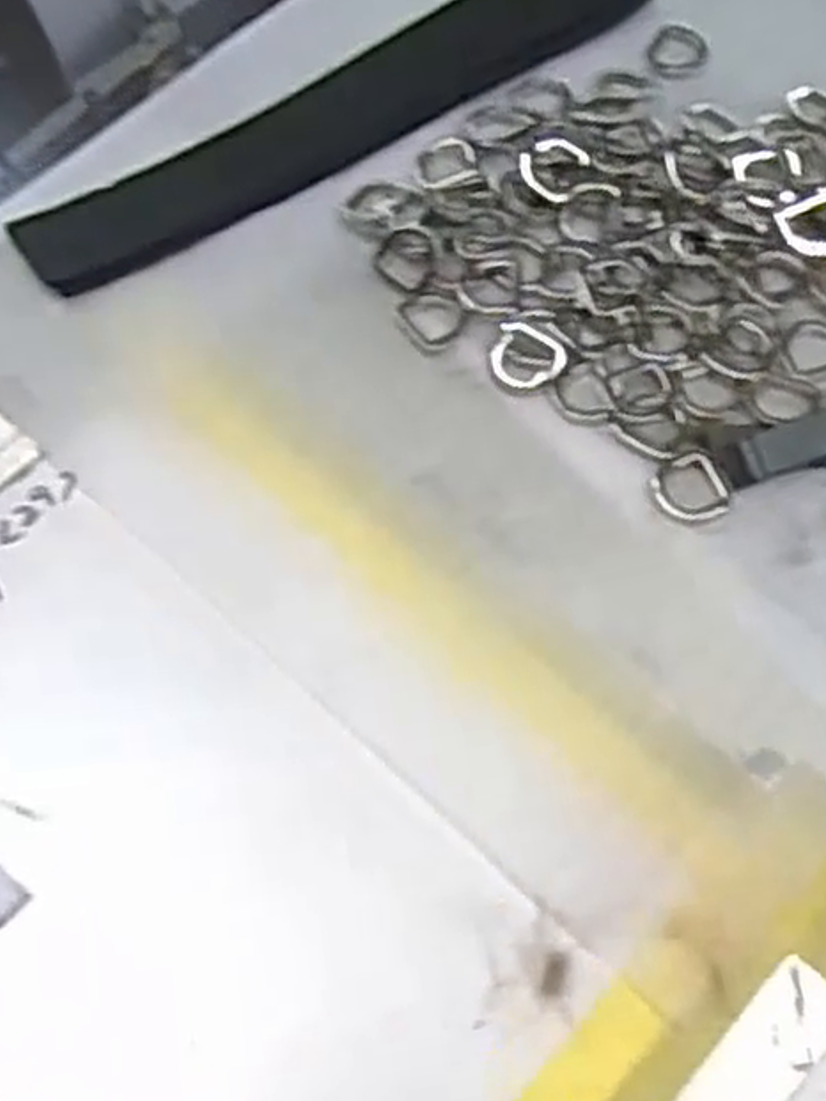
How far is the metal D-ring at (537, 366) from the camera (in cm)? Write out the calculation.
Edges: (487, 357), (569, 357)
True size ≈ 2.2 cm
Size in pixels = 569 - 487 = 82 px
Focal length ≈ 1260 px
Distance = focal length · true size / size in pixels = 1260 · 2.2 / 82 = 33.8 cm
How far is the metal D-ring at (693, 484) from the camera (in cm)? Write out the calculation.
Edges: (650, 491), (732, 491)
True size ≈ 2.1 cm
Size in pixels = 732 - 650 = 82 px
Distance = focal length · true size / size in pixels = 1260 · 2.1 / 82 = 32.3 cm
